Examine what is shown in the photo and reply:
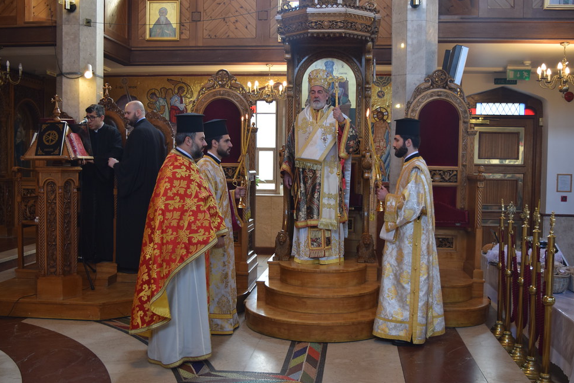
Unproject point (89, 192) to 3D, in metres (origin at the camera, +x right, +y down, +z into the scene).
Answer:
(-2.30, 0.01, 6.73)

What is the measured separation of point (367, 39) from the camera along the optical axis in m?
6.20

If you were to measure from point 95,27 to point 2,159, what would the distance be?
4.98 m

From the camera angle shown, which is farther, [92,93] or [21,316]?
[92,93]

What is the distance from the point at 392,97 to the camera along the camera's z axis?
25.8 feet

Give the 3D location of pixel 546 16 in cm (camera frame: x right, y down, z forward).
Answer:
(413, -280, 920)

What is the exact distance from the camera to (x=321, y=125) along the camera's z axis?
19.2ft

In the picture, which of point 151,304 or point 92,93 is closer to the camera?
point 151,304

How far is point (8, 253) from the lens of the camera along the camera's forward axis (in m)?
9.39

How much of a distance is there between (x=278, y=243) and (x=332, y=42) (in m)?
2.34

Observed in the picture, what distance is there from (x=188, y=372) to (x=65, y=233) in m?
2.21

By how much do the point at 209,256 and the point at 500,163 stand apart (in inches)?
331

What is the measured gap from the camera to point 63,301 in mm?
5654

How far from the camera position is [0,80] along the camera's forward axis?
9.14m

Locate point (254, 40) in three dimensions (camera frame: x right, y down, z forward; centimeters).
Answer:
(-58, -272, 1037)

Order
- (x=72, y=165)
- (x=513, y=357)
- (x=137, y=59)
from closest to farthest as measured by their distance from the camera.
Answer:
(x=513, y=357)
(x=72, y=165)
(x=137, y=59)

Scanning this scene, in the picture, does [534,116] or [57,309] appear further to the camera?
[534,116]

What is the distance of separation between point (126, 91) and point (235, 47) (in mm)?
2680

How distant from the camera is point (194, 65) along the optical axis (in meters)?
10.6

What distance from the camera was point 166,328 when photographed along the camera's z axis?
169 inches

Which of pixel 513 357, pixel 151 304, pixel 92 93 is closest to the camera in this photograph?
pixel 151 304

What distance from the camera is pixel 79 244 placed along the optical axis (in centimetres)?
666

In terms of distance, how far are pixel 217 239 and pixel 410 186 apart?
175 centimetres
